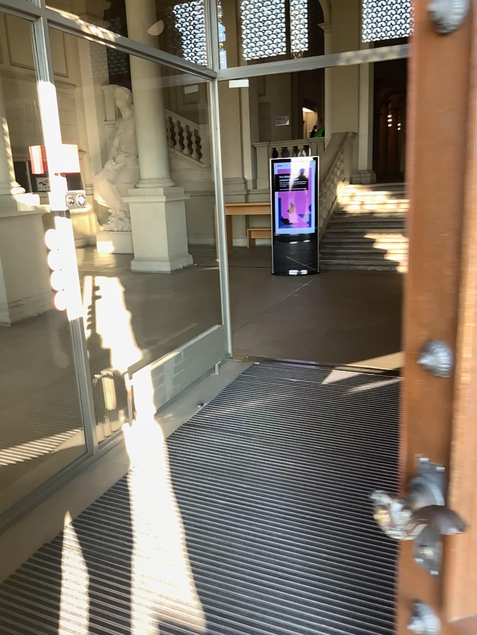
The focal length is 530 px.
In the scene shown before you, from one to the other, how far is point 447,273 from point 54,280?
2374mm

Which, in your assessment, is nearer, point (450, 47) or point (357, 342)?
point (450, 47)

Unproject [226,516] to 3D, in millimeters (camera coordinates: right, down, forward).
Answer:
(-53, 957, 2461)

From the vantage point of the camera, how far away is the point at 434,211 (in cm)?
80

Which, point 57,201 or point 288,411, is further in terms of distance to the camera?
point 288,411

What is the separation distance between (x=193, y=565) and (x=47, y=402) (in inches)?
83.4

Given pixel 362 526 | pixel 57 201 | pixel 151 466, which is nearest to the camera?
pixel 362 526

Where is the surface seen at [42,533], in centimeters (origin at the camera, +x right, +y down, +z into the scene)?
(-88, 100, 238)

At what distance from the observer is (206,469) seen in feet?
9.44

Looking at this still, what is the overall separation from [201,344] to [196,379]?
11.0 inches

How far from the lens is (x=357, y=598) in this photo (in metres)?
1.95

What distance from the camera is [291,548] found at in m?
2.23

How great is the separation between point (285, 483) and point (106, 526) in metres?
0.90

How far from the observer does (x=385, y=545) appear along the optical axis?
2.20 meters

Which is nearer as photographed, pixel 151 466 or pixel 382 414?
pixel 151 466

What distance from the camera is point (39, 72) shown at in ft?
8.27

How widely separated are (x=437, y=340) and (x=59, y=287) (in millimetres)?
2308

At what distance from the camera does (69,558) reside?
221 centimetres

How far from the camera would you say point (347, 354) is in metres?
4.55

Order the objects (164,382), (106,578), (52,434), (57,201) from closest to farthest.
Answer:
(106,578) → (57,201) → (52,434) → (164,382)

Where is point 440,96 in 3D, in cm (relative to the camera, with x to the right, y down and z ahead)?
(29, -31, 76)

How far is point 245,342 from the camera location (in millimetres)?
4965

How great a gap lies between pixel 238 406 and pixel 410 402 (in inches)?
111
